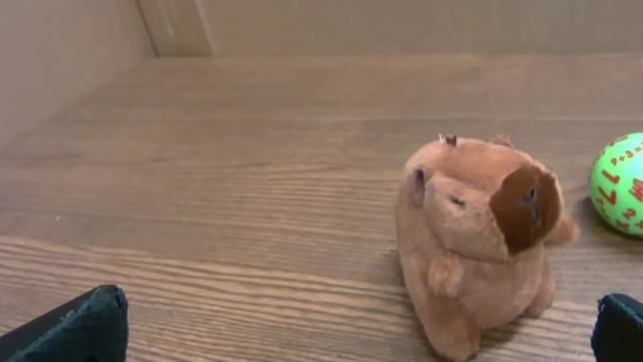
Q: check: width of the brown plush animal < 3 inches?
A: No.
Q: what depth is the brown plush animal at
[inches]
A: 8.4
